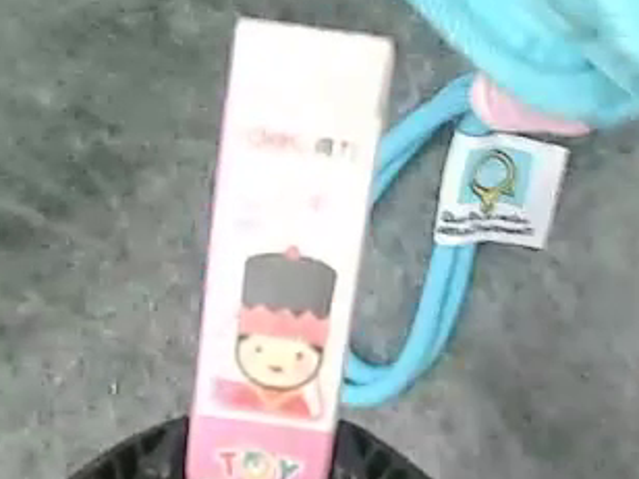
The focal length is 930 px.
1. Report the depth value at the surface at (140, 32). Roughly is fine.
9 inches.
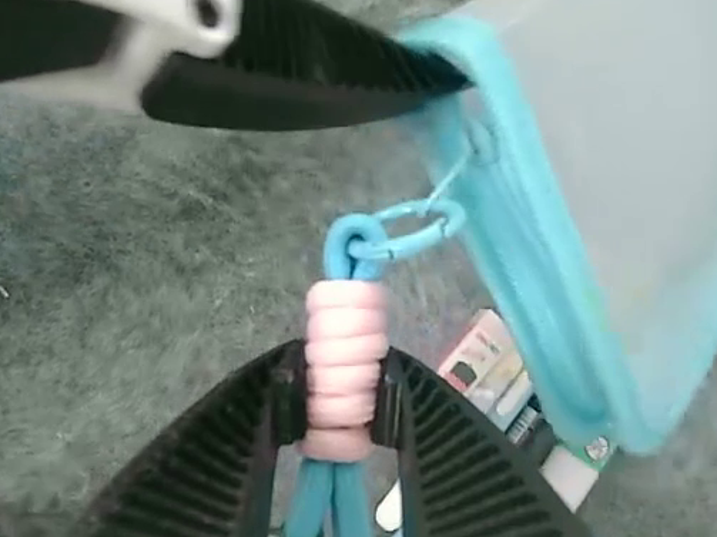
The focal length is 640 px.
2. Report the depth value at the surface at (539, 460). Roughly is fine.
10 inches.
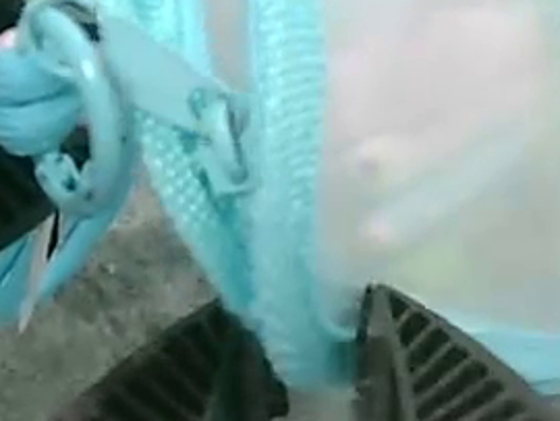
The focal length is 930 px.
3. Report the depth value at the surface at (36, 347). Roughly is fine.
9 inches.
